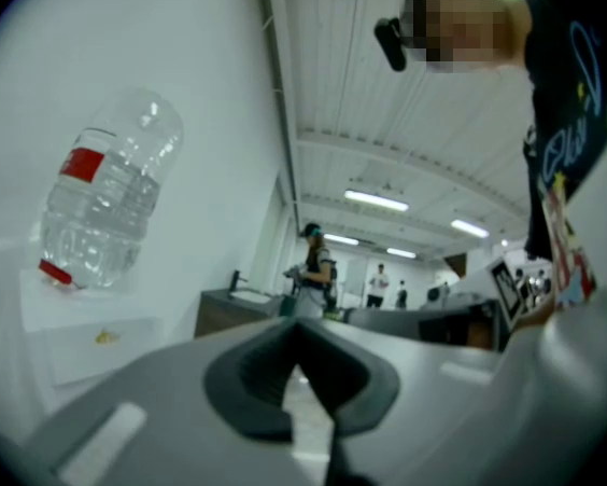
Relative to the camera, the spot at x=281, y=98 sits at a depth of 151.7 centimetres.
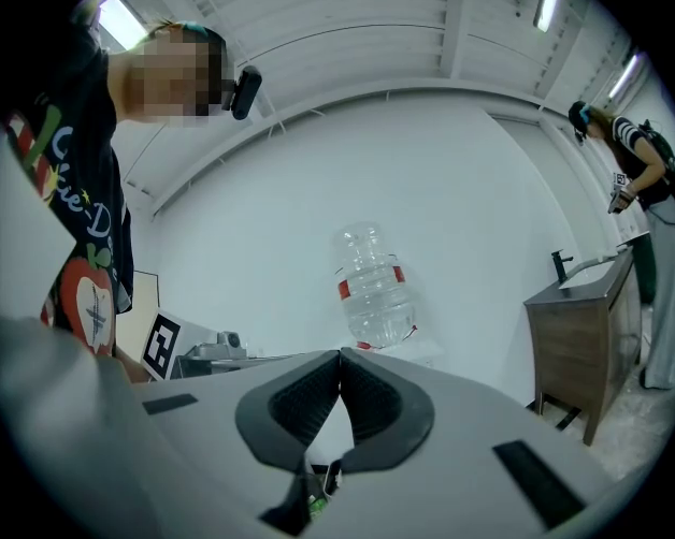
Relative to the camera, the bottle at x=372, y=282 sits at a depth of 51.6 centimetres.
